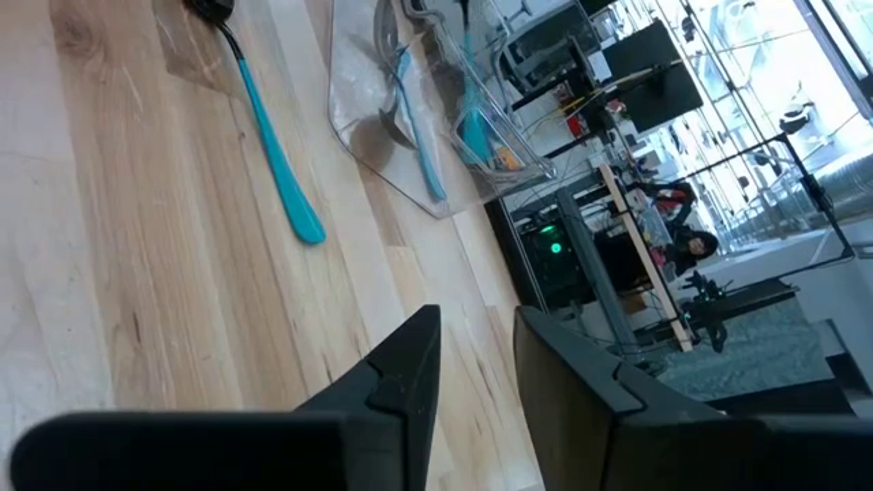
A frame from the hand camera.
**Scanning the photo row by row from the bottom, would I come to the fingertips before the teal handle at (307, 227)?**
Yes.

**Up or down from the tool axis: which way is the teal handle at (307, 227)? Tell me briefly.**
It's down.

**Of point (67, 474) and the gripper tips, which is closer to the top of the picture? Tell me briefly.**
The gripper tips are nearer the top of the picture than point (67, 474).

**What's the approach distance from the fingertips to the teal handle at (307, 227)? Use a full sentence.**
Along the tool axis, the teal handle at (307, 227) sits beyond the tool tip by 5.5 inches.

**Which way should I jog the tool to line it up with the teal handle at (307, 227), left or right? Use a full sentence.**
To grasp the teal handle at (307, 227), the jaws have to slide left.

